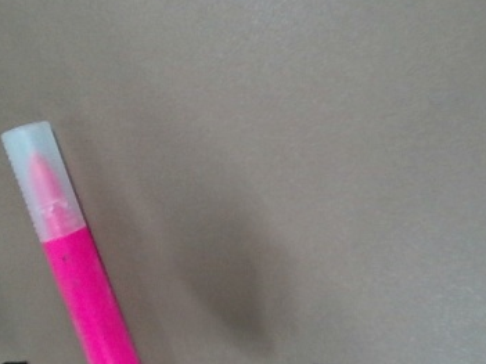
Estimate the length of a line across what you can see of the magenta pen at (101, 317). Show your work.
Real size ≈ 1.4 cm
Edges: (75, 328), (119, 311)
Size in pixels = √((119 - 75)² + (328 - 311)²) = 47 px
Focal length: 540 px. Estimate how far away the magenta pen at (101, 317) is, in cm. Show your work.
Depth = focal length × real size / size in pixels = 540 × 1.4 / 47 = 16.1 cm
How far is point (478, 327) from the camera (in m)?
0.173
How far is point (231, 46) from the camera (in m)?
0.167
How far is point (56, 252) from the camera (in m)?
0.164
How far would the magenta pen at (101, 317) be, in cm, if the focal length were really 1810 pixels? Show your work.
Depth = focal length × real size / size in pixels = 1810 × 1.4 / 47 = 53.9 cm
